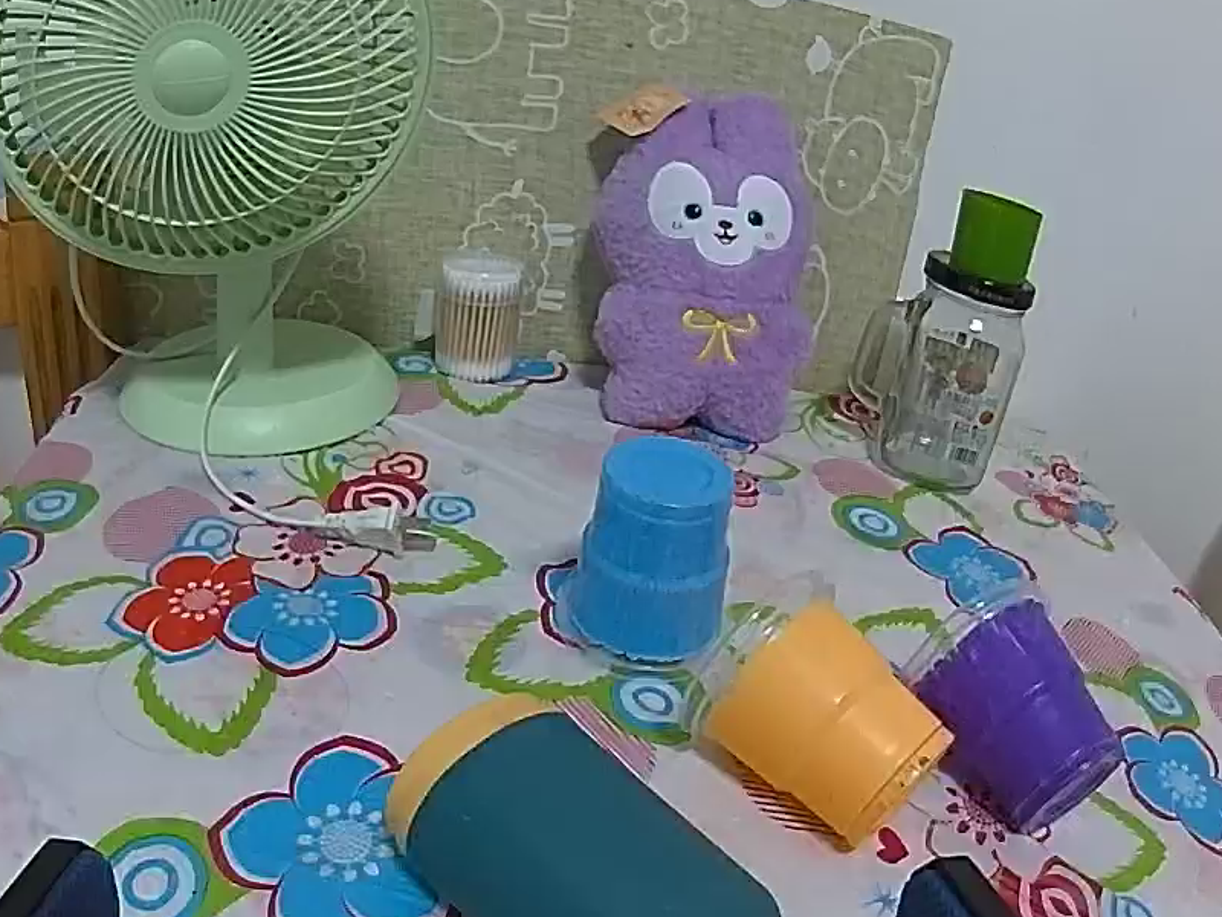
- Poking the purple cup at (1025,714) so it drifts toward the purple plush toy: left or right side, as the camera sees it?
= right
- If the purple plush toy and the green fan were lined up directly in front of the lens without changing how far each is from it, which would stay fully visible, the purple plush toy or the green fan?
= the green fan
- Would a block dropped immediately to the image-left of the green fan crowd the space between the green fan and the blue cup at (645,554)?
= no
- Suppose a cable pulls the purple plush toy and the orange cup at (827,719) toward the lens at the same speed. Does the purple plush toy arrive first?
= no
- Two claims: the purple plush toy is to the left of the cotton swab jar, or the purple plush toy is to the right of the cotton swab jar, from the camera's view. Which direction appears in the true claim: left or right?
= right
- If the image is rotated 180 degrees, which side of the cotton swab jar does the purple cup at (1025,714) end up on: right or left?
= left
